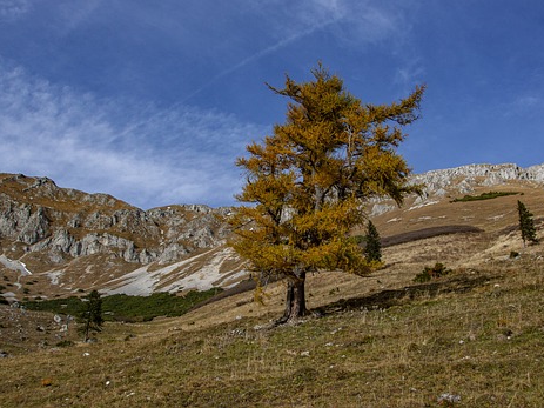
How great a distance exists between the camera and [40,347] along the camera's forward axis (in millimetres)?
37380

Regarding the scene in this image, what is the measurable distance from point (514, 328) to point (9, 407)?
48.0 feet

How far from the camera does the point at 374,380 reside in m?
9.65

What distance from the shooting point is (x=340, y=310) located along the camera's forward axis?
859 inches

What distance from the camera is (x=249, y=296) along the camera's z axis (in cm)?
5706

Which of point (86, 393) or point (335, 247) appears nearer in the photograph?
point (86, 393)

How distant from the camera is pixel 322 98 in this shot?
22138mm

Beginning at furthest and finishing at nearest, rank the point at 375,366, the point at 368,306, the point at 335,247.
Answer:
the point at 368,306 > the point at 335,247 > the point at 375,366

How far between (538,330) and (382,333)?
4438 mm

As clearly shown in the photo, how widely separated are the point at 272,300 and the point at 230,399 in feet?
118

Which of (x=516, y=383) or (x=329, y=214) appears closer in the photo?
(x=516, y=383)

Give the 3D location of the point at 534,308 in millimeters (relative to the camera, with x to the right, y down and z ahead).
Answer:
(8268, 3303, 13955)

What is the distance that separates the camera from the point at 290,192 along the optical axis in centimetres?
2174

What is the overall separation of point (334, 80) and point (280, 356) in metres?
14.5

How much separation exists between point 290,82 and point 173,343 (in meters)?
14.2

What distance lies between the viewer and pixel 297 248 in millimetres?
20314

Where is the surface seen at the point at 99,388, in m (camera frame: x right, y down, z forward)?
(-5.36, 5.72, 13.28)

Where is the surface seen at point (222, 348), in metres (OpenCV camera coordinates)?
(-1.89, 5.52, 16.50)

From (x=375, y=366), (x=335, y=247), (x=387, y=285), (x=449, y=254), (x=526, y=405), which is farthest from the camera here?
(x=449, y=254)

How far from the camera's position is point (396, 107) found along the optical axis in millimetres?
22083

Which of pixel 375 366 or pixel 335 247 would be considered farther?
pixel 335 247

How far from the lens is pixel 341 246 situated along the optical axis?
1868 cm

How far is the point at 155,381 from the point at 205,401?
11.4 ft
